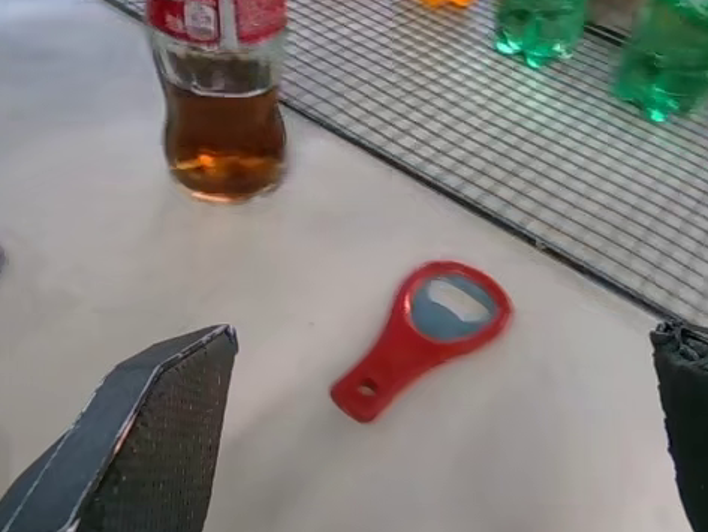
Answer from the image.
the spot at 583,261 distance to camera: 26.8 cm.
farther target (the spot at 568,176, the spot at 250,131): The spot at 568,176.
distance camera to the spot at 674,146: 35.1 cm.
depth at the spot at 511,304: 24.1 cm.
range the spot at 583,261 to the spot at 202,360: 22.0 cm.
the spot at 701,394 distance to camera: 8.1 cm.
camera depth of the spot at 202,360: 9.1 cm.
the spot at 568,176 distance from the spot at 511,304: 11.4 cm.
